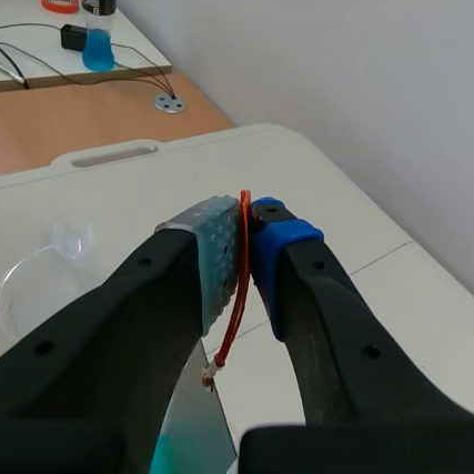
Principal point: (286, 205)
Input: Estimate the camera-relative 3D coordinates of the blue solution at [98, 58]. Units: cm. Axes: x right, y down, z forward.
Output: (-42.7, -33.3, 97.9)
